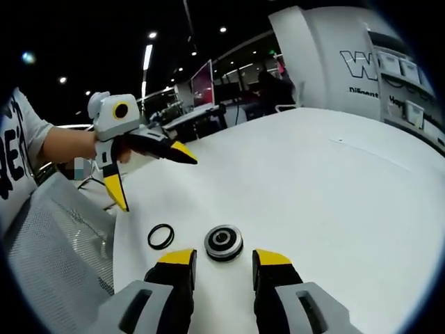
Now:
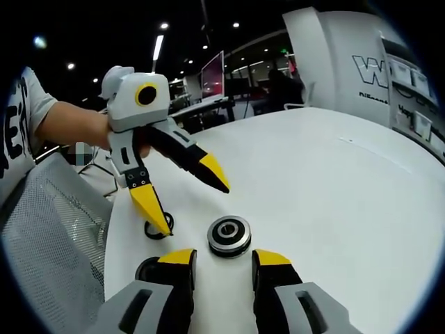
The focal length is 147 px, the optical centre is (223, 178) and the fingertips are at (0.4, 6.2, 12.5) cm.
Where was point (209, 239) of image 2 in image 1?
[206, 247]
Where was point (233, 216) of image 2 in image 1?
[226, 224]
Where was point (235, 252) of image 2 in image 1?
[229, 257]
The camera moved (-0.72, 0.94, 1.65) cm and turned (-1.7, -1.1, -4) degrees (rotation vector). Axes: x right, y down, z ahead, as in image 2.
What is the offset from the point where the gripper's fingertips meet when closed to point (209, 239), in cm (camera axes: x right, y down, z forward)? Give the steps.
Match in image 1: (206, 247)
Lens distortion: small
Corrected for the turn = (206, 247) rotated by (1.7, 1.1, 4) degrees = (205, 240)
Parallax in x = 205 - 209 = -4 px, too small to triangulate
Estimated depth: about 13.1 cm
Right of the camera: about -1.3 cm
Down from the camera: about 5.8 cm
Offset = (right, down, depth) - fingertips = (-1.3, 5.8, 13.1) - (0.4, 6.2, 12.5) = (-1.7, -0.4, 0.6) cm
If I closed now, would that point be between the fingertips? maybe
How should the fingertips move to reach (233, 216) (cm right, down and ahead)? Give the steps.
Match in image 1: (226, 224)
Lens distortion: small
Corrected for the turn = (226, 224) rotated by (1.7, 1.1, 4) degrees = (226, 219)
Parallax in x = 226 - 233 = -7 px, too small to triangulate
Estimated depth: about 14.7 cm
Right of the camera = (x - centre x) * depth / focal length = (233 - 223) * 14.7 / 147 = 1.0 cm
Down from the camera = (y - centre y) * depth / focal length = (216 - 178) * 14.7 / 147 = 3.8 cm
Offset = (right, down, depth) - fingertips = (1.0, 3.8, 14.7) - (0.4, 6.2, 12.5) = (0.6, -2.4, 2.2) cm
If I closed now, would that point be between the fingertips? no
